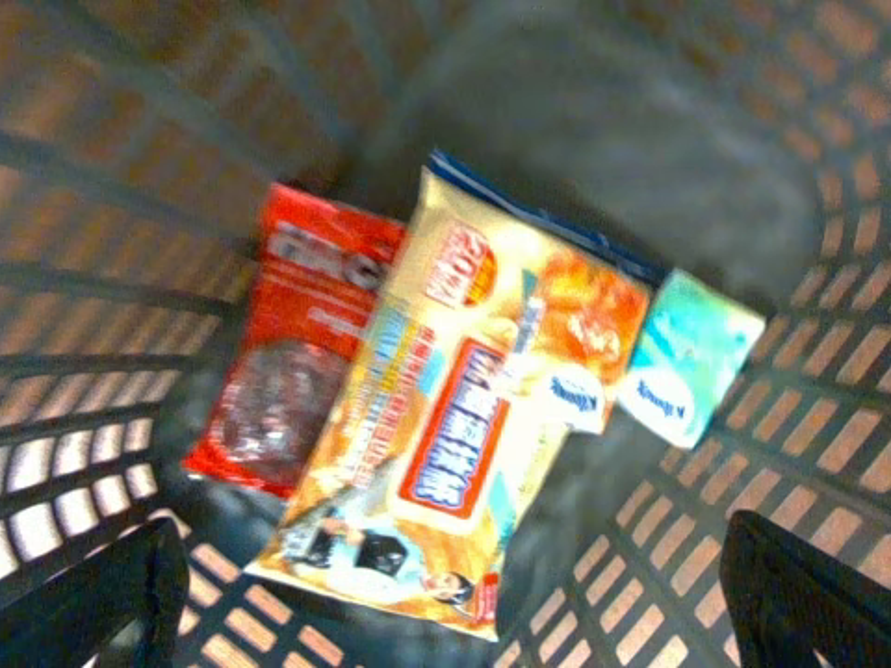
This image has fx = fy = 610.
Q: If a person has spotted the teal pack, is looking rightward in the picture the right advice for finding the snack packet seen at <331, 244>?
A: no
Q: Which of the teal pack or the snack packet seen at <331, 244> would a right-to-left scan of the image pass over first?
A: the teal pack
